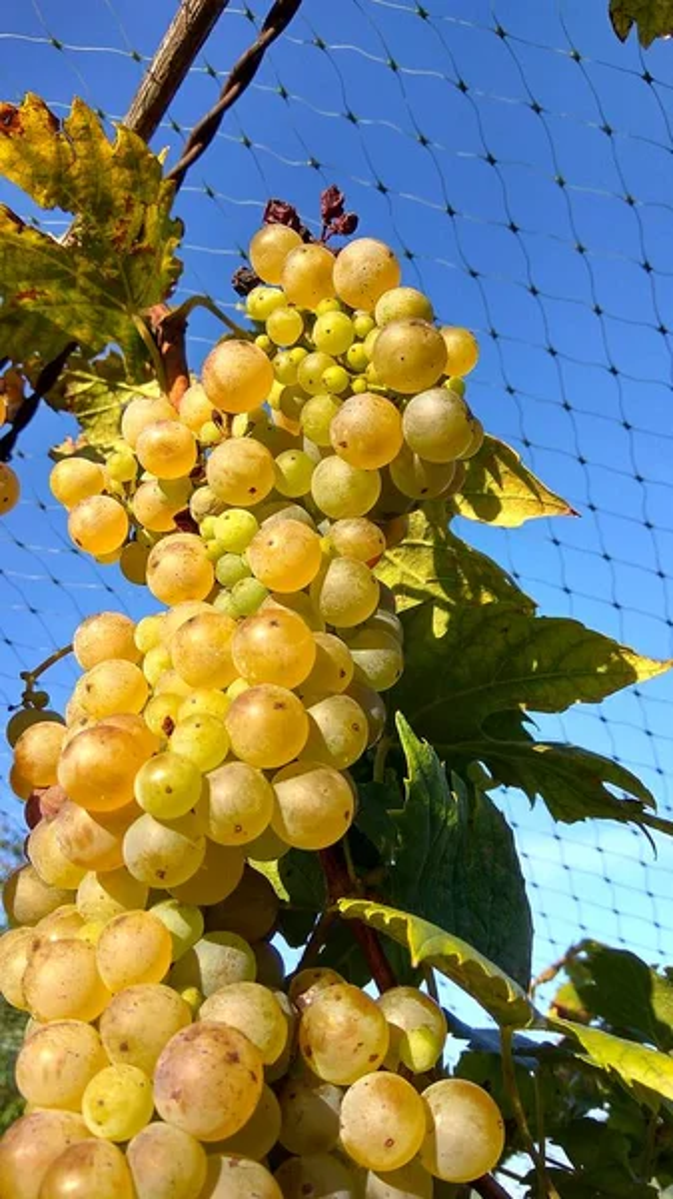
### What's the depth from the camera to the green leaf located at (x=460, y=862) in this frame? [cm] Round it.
31 cm

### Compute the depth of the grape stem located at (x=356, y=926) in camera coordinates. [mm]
286 mm

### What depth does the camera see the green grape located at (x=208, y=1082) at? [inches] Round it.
10 in

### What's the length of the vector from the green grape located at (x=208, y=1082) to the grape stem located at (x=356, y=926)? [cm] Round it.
5 cm

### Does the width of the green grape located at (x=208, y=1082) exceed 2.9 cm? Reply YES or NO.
NO

